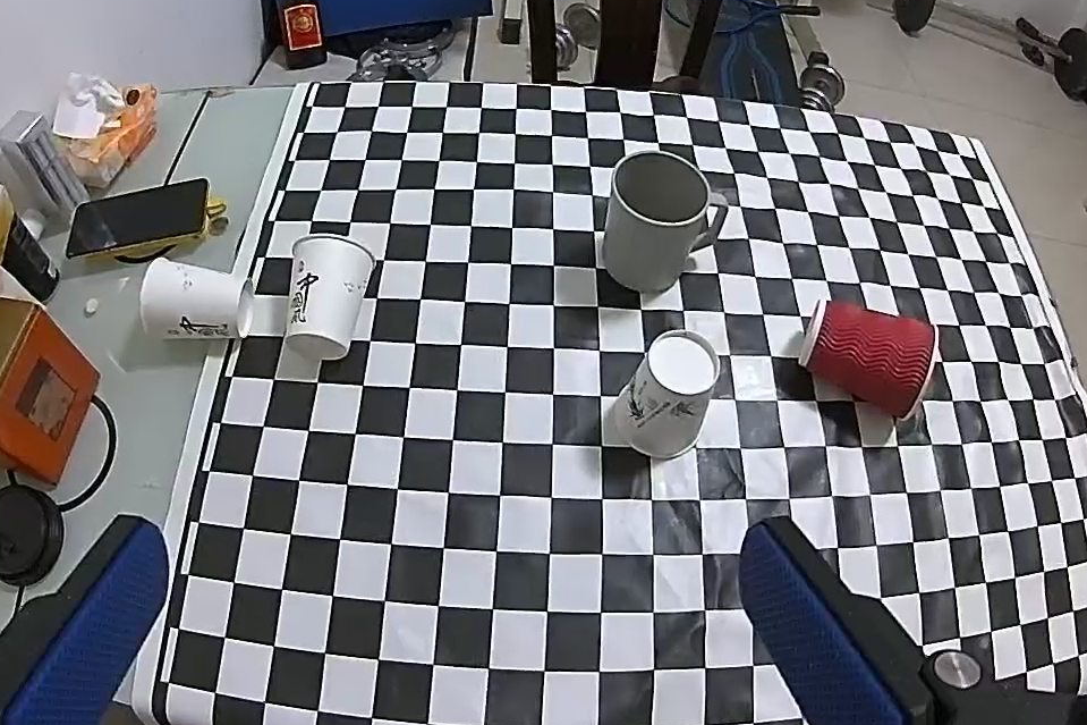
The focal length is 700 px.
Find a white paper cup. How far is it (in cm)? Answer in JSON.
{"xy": [663, 394], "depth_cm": 41.7}
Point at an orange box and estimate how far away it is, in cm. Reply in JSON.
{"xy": [20, 394], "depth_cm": 42.9}
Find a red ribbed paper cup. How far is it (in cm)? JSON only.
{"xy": [871, 354], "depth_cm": 43.9}
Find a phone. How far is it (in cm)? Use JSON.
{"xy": [139, 218], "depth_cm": 60.2}
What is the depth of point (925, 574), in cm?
39.5
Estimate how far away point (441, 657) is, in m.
0.40
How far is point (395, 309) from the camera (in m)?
0.55
